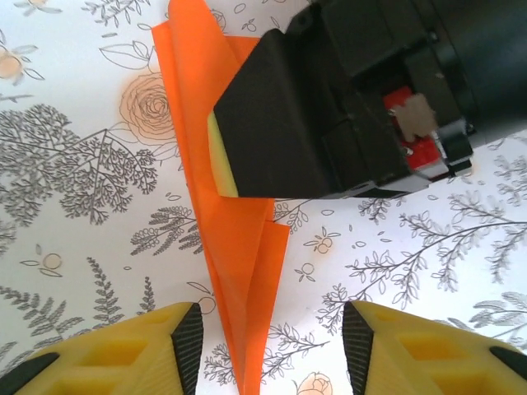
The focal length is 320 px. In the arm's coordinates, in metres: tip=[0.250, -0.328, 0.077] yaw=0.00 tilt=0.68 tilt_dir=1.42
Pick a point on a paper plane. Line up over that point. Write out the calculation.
Paper plane: at (240, 239)
Spot straight below the gripper: (256, 298)
Offset right in the picture ≈ -0.008 m
Offset up in the picture ≈ 0.027 m
Picture right, in the arm's axes = (cos(yaw), sin(yaw)) = (cos(0.00), sin(0.00)) = (1.000, 0.000)
Picture up, in the arm's axes = (-sin(yaw), cos(yaw)) = (0.000, 1.000)
Move = offset right * picture right + offset up * picture up = -0.008 * (1.000, 0.000) + 0.027 * (0.000, 1.000) = (-0.008, 0.027) m
Goal = tip + move = (0.250, -0.328) + (-0.008, 0.027) = (0.242, -0.301) m
Distance to move = sqrt((-0.008)^2 + 0.027^2) = 0.028 m
Lined up already (within 0.02 m)? 0.028 >= 0.02, so no
